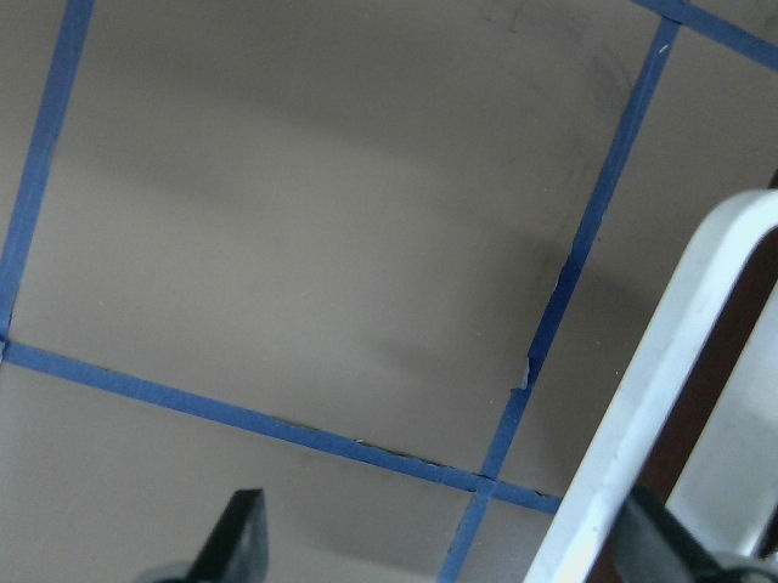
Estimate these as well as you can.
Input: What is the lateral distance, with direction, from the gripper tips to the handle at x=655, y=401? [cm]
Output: Right: 5.2 cm
